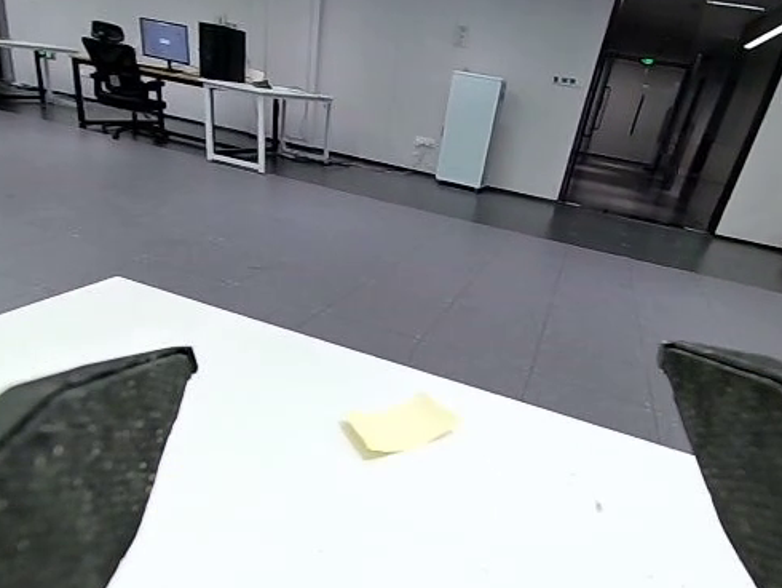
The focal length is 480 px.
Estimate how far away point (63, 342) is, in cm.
43.7
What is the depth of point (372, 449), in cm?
37.7
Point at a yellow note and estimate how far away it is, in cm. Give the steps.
Position in the image: (401, 424)
Edge pixels: (350, 439), (452, 412)
Span in the image = √((452 − 350)² + (439 − 412)²) = 106 px
Real span ≈ 9.3 cm
Depth = focal length × real span / span in the image = 480 × 9.3 / 106 = 42.1 cm
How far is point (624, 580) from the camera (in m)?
0.310
